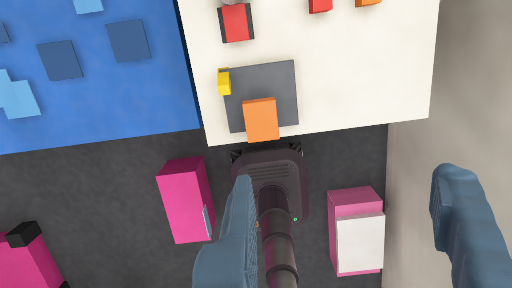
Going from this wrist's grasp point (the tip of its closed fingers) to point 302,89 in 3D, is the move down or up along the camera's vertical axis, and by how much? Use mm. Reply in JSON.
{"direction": "up", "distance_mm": 183}

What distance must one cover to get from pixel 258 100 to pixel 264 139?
3.82 inches

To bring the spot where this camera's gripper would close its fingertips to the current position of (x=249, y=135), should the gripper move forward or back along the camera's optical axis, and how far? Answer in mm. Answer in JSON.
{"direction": "forward", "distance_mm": 455}

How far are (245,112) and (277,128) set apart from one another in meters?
0.088

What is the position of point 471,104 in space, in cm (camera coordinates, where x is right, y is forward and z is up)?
(75.9, 93.2, 13.9)

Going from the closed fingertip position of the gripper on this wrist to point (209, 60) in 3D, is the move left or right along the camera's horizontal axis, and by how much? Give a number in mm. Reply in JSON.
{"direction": "left", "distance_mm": 117}

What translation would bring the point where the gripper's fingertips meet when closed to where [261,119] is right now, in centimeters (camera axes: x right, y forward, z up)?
(1.5, 44.1, 9.8)

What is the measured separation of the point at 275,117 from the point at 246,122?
7.1cm

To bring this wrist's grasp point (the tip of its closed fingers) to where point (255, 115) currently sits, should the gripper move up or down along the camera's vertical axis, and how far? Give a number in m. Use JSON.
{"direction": "up", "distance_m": 0.107}

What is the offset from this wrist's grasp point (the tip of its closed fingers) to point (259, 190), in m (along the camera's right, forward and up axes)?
(0.021, 1.284, -0.222)

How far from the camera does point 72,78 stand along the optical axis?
0.946 m

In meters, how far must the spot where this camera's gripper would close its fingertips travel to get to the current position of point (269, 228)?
1.012

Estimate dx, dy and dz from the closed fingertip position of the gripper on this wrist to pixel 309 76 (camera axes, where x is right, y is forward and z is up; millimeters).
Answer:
(141, 490, 214)

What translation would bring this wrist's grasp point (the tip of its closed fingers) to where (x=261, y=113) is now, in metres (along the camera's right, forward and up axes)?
(0.015, 0.436, 0.112)

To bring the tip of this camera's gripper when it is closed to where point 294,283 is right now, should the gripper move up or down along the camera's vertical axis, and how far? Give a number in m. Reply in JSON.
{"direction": "down", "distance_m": 0.447}

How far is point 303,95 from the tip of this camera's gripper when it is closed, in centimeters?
54.9

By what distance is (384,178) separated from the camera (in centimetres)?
169.8

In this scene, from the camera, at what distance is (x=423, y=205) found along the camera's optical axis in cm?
131.1

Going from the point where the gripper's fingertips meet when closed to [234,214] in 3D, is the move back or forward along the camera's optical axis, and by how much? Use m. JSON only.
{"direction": "back", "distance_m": 0.052}

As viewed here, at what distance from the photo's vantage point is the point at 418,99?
2.343ft
